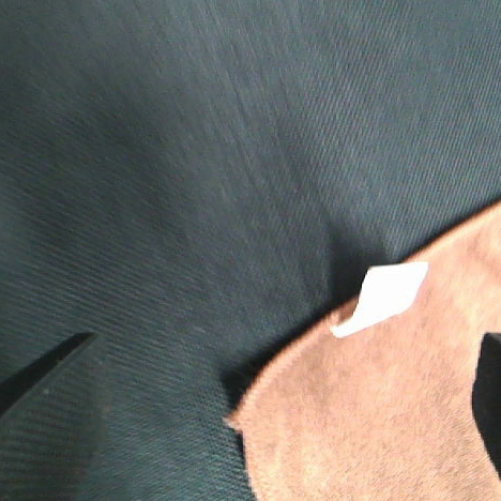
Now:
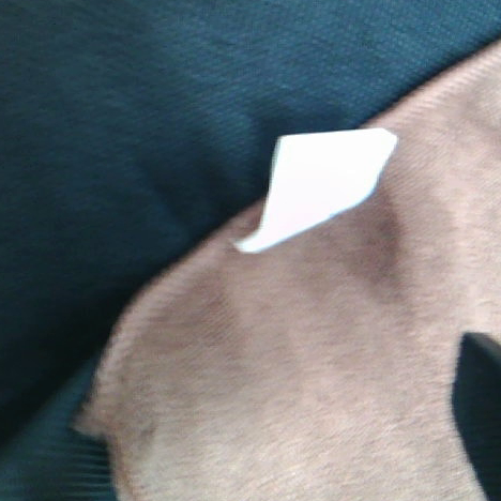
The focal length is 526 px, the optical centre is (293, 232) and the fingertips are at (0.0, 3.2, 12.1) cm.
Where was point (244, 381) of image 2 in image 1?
[331, 422]
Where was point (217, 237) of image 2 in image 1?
[322, 323]
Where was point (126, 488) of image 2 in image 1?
[255, 479]
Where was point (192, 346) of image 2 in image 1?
[301, 393]
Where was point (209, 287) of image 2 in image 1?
[313, 356]
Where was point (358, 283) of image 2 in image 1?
[407, 363]
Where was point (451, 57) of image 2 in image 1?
[458, 218]
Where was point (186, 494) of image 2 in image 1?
[294, 499]
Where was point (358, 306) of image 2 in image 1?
[408, 380]
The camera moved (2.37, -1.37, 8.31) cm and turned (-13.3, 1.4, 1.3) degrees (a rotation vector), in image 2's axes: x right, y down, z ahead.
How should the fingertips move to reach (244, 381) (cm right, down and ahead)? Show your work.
In image 1: (331, 422)
Lens distortion: small
Without the rotation = (331, 422) rotated by (13.3, -1.4, -1.3) degrees = (319, 292)
Shift in y = 292 - 381 = -89 px
Pixels from centre = 292 - 232 = 60 px
Depth = (focal length * move down - pixels from centre * move ahead) / shift = (526 * (-1.37) - 60 * 8.31) / (-89) = (-720.62 - 498.6) / (-89) = -1219.22 / (-89) = 13.7 cm
Right of the camera = (x - centre x) * depth / focal length = (244 - 293) * 13.7 / 526 = -1.3 cm
Down from the camera = (y - centre y) * depth / focal length = (381 - 232) * 13.7 / 526 = 3.9 cm
Offset = (right, down, depth) - fingertips = (-1.3, 3.9, 13.7) - (0.0, 3.2, 12.1) = (-1.3, 0.7, 1.6) cm
Between the fingers? maybe
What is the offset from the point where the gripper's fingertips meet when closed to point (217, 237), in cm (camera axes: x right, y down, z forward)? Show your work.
In image 1: (322, 323)
Lens distortion: small
Without the rotation = (322, 323) rotated by (13.3, -1.4, -1.3) degrees = (309, 199)
Shift in x = 309 - 217 = 92 px
Pixels from centre = 309 - 293 = 16 px
Depth = (focal length * move right - pixels from centre * move ahead) / shift = (526 * 2.37 - 16 * 8.31) / 92 = (1246.62 - 132.96) / 92 = 1113.66 / 92 = 12.1 cm
Right of the camera = (x - centre x) * depth / focal length = (217 - 293) * 12.1 / 526 = -1.7 cm
Down from the camera = (y - centre y) * depth / focal length = (237 - 232) * 12.1 / 526 = 0.1 cm
Offset = (right, down, depth) - fingertips = (-1.7, 0.1, 12.1) - (0.0, 3.2, 12.1) = (-1.7, -3.1, 0.0) cm
Between the fingers? no
